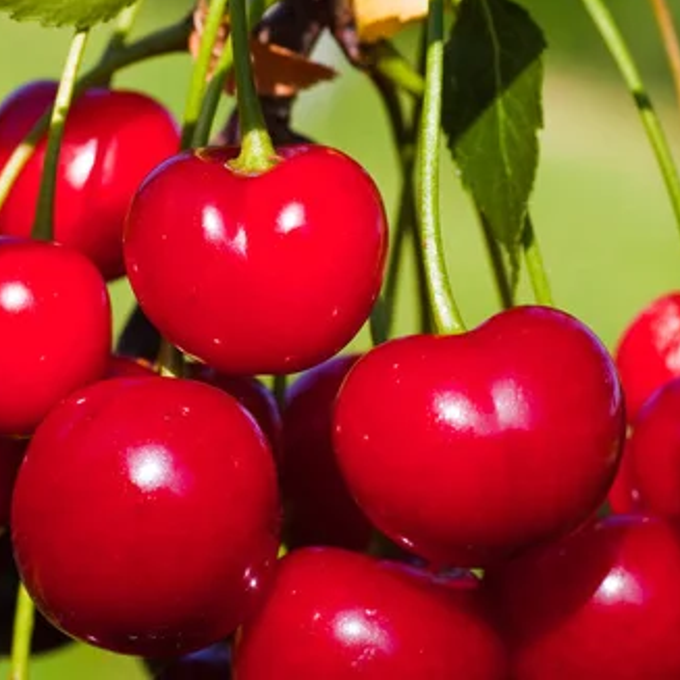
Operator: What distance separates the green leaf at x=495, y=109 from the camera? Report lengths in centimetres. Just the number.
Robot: 22.9
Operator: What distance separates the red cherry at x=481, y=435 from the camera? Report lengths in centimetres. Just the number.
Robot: 19.9
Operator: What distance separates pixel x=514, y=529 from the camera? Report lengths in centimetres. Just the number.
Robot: 20.2
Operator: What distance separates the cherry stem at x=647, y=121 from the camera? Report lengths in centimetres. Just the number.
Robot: 24.1
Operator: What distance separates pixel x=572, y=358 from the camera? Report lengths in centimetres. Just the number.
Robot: 20.3
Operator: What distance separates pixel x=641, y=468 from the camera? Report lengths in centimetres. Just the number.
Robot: 23.4
